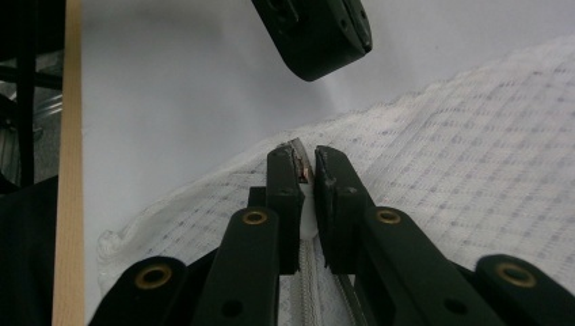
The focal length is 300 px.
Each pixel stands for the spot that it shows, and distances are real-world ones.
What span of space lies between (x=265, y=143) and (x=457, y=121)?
0.083 metres

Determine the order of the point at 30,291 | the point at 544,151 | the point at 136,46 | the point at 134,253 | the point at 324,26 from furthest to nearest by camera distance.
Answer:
the point at 136,46 → the point at 30,291 → the point at 134,253 → the point at 544,151 → the point at 324,26

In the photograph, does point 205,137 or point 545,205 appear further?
point 205,137

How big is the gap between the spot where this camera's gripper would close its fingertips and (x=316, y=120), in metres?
0.037

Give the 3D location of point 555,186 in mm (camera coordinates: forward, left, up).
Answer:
(103, -94, -8)

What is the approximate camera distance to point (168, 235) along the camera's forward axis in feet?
0.425

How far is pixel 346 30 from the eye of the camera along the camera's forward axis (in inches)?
3.33

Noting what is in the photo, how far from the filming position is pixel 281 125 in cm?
14.1

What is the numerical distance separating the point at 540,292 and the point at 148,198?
0.464ft

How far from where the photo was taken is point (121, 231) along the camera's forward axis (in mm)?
135

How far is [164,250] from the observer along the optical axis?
0.417ft

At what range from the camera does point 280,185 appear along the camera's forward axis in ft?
0.247

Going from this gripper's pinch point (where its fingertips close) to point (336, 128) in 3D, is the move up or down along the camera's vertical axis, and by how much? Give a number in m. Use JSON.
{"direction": "up", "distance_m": 0.022}

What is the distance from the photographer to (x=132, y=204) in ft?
0.461

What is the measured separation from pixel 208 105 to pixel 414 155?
4.12 inches

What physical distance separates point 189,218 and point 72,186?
0.257ft

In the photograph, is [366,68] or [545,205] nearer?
[545,205]

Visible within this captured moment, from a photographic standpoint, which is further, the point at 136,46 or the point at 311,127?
the point at 136,46

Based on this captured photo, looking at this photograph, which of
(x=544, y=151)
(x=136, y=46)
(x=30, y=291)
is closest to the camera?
(x=544, y=151)

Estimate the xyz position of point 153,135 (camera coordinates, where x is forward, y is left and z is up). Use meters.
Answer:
(0.156, 0.071, 0.015)

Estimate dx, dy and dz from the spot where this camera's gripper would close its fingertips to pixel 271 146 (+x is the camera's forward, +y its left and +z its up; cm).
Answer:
(2.5, 1.6, 1.4)

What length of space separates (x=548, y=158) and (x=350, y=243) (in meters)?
0.090

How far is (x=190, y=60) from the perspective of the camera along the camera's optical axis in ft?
0.575

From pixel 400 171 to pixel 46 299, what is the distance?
0.191 m

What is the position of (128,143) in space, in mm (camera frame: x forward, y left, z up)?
(158, 85, 10)

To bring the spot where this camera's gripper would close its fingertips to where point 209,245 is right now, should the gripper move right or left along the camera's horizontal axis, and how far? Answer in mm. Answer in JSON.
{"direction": "left", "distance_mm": 40}

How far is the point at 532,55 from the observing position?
0.128 meters
